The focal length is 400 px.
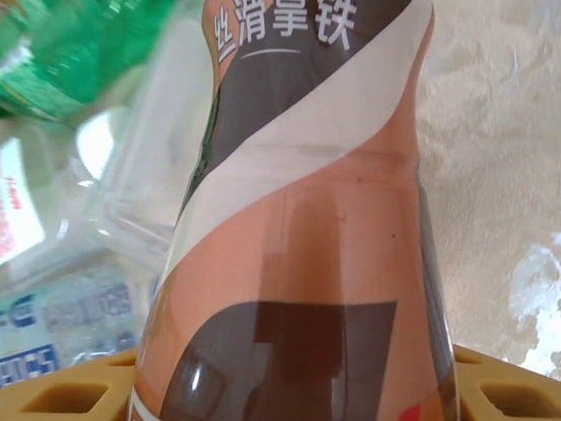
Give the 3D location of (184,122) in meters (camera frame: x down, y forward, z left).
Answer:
(-0.029, 0.132, 0.031)

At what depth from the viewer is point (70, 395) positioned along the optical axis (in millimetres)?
72

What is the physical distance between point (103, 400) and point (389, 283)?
5.0cm

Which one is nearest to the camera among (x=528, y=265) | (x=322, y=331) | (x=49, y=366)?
(x=322, y=331)

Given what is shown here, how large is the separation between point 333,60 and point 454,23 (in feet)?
0.417

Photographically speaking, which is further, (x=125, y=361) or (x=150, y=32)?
(x=150, y=32)

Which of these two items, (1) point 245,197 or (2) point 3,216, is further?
(2) point 3,216

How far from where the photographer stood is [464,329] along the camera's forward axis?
0.159m

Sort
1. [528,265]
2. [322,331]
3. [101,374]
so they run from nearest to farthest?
[322,331]
[101,374]
[528,265]

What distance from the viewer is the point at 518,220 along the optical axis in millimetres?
151

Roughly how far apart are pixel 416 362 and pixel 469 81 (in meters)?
0.139

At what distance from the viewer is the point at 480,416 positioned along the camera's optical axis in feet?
0.198

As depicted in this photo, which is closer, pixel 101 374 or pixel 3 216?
pixel 101 374

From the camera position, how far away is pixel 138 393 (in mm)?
60

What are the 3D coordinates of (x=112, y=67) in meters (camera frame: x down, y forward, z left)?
(-0.066, 0.188, 0.078)

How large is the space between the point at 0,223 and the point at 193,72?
127 millimetres

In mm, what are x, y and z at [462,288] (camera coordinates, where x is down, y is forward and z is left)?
(31, 159, -73)

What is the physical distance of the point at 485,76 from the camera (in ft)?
0.508

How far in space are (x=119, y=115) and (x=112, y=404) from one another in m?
0.144

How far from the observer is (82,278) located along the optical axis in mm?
184

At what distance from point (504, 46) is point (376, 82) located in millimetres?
123

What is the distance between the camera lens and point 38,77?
186mm

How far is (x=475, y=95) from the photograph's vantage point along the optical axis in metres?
0.156
